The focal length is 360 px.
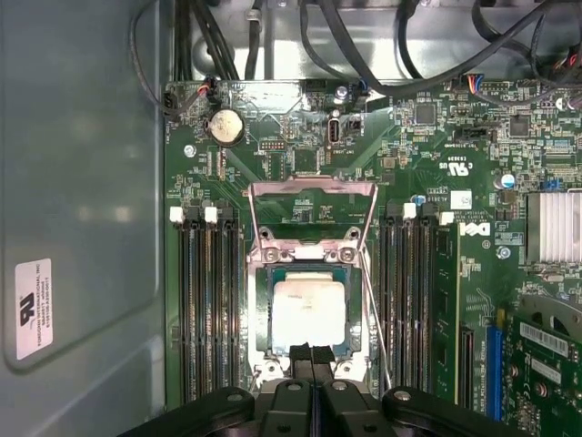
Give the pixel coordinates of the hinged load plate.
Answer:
(312,188)

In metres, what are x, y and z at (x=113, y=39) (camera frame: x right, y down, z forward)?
(-0.085, -0.087, 0.170)

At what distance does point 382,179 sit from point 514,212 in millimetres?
85

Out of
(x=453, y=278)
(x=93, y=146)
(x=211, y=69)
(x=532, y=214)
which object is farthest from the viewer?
(x=211, y=69)

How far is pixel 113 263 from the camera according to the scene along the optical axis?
17.0cm

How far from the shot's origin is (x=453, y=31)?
23.6cm

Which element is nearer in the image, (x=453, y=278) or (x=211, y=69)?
(x=453, y=278)

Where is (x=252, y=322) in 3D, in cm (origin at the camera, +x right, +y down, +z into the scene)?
(-2.4, 6.3, 22.6)

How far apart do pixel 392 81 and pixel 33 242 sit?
8.10 inches

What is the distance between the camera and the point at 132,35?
0.184 m

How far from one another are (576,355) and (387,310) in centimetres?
9.4

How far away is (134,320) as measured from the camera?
0.191 meters

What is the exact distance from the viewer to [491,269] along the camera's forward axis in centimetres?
22.4

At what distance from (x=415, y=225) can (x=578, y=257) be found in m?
0.101

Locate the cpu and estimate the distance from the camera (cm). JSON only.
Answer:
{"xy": [308, 314], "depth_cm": 21.8}

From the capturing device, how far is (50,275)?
126mm

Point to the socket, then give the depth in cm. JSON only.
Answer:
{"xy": [261, 314], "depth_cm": 22.5}

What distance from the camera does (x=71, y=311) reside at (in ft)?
0.453

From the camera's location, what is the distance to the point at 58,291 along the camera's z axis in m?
0.131

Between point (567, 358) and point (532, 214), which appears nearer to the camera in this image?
point (567, 358)
